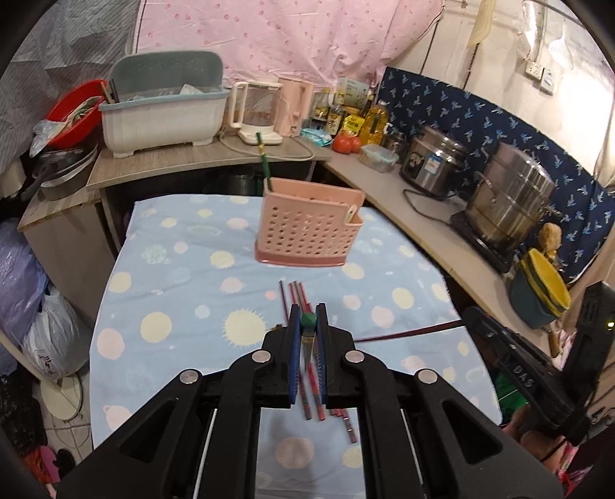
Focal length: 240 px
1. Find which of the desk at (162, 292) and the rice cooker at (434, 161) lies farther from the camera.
The rice cooker is further away.
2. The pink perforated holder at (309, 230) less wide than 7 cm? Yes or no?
no
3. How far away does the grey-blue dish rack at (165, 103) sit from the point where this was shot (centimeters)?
It's 46.4 cm away.
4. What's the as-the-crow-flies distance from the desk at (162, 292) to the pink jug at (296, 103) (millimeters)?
roughly 801 mm
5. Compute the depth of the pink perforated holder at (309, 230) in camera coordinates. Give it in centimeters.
The camera is 40.8 cm from the pink perforated holder at (309, 230).
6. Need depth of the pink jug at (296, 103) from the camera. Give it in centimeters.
I'd estimate 78.6 cm.
